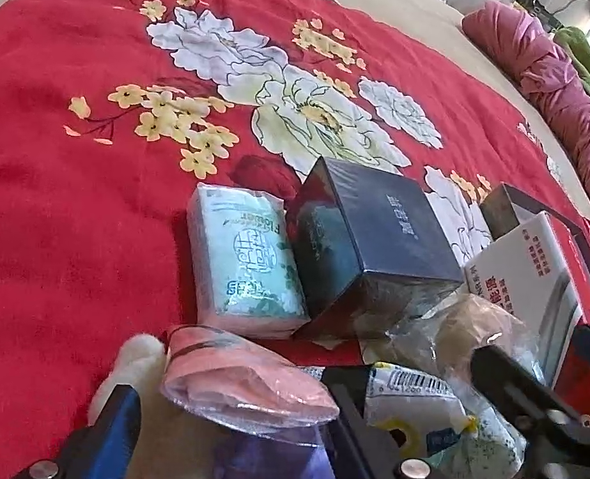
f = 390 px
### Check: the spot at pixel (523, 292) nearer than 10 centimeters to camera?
no

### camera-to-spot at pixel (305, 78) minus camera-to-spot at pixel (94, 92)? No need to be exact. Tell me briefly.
14 centimeters farther.

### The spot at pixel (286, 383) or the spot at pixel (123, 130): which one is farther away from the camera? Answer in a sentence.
The spot at pixel (123, 130) lies farther out.

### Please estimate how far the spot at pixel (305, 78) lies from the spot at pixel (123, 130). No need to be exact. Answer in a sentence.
They're about 21 centimeters apart.

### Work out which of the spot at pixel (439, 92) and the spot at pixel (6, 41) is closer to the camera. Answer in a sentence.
That would be the spot at pixel (6, 41).

